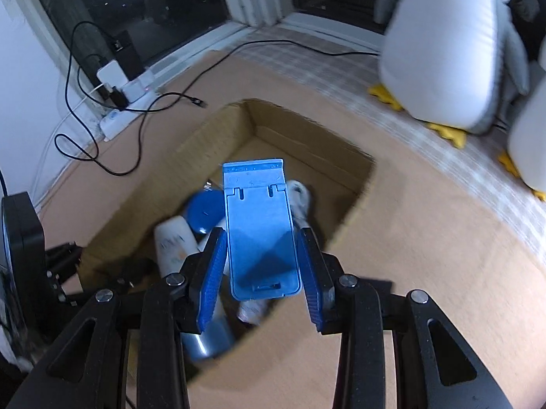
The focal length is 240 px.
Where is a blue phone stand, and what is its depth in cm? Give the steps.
Pixel: (260, 233)
Endpoints: (254, 160), (267, 299)
Apparent size = sqrt((267 - 254)^2 + (299 - 160)^2) = 140 px
True size ≈ 7.5 cm
Distance from the camera = focal length * true size / apparent size = 240 * 7.5 / 140 = 12.9 cm
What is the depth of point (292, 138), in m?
0.254
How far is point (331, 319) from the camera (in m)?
0.064
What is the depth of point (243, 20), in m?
0.500
